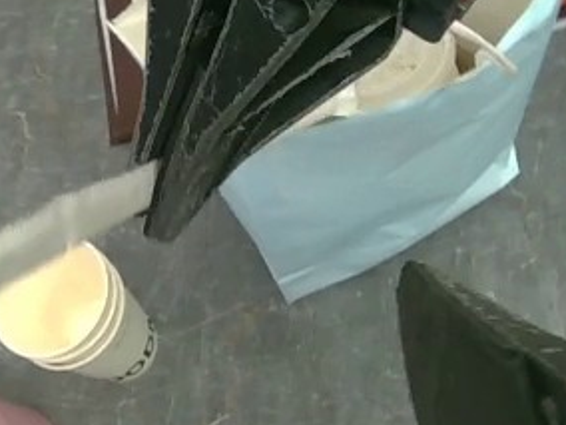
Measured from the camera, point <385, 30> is 0.19 meters away.
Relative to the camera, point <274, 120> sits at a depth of 0.20 meters.
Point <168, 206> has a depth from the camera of 0.19 meters.
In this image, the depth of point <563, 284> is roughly 0.60 meters.
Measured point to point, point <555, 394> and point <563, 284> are 0.54 meters apart.
